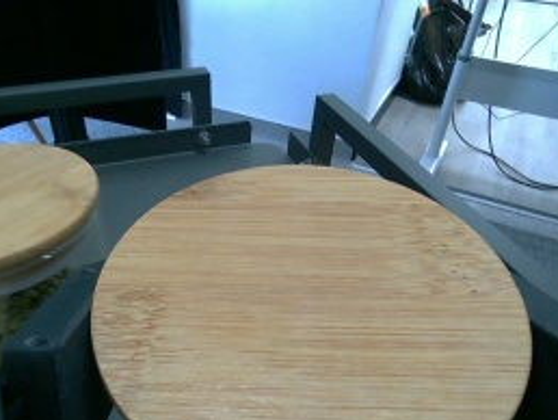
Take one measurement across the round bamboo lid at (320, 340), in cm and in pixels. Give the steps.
Actual span ≈ 6.3 cm
Opposite edges: (94, 340), (530, 340)
Span in pixels = 530 − 94 = 436 px
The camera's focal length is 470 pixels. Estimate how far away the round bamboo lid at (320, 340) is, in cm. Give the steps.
Distance = focal length × actual span / span in pixels = 470 × 6.3 / 436 = 6.8 cm
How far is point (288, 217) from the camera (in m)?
0.085
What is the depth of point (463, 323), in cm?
6.9
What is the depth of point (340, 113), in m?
0.270
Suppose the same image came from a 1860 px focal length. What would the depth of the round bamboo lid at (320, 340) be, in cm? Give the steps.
Distance = focal length × actual span / span in pixels = 1860 × 6.3 / 436 = 26.9 cm
